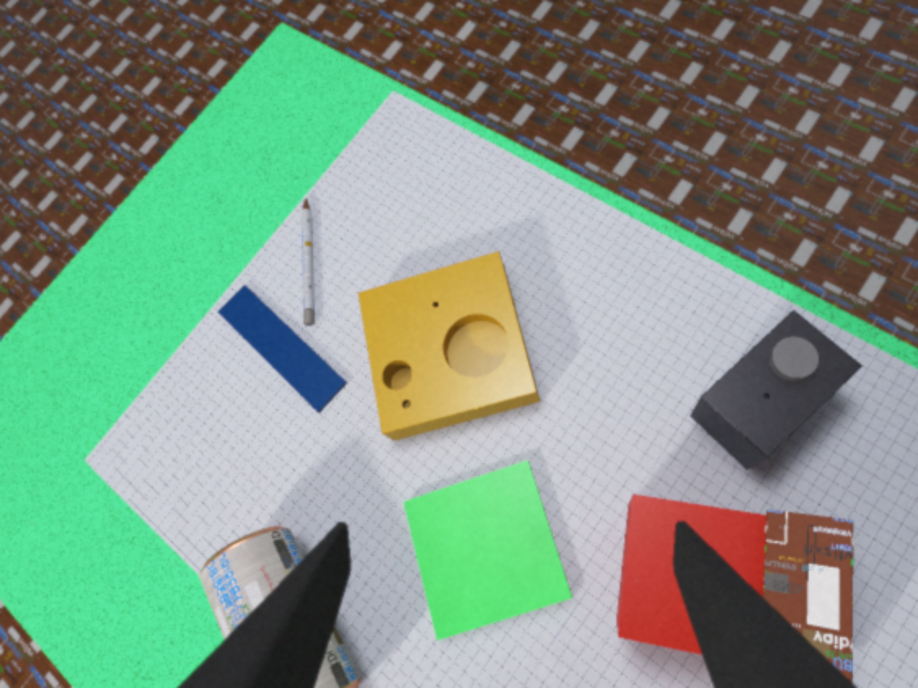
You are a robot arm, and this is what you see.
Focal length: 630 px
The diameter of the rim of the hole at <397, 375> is 0.9in.
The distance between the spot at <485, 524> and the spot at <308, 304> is 9.3in.
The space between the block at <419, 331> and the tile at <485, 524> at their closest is 1.6in.
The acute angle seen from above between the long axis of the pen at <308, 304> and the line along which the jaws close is 83°.
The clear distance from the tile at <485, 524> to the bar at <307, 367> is 4.1in.
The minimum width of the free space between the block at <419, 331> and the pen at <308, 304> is 1.9in.
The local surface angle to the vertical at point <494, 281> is 90°.
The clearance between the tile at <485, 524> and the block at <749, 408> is 4.8in.
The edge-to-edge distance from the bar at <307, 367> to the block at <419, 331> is 1.2in.
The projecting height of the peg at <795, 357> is 0.3in.
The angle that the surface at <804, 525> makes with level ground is 17°.
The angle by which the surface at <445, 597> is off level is 0°.
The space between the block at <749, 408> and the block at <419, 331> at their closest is 4.3in.
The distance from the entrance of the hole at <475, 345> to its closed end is 0.6in.
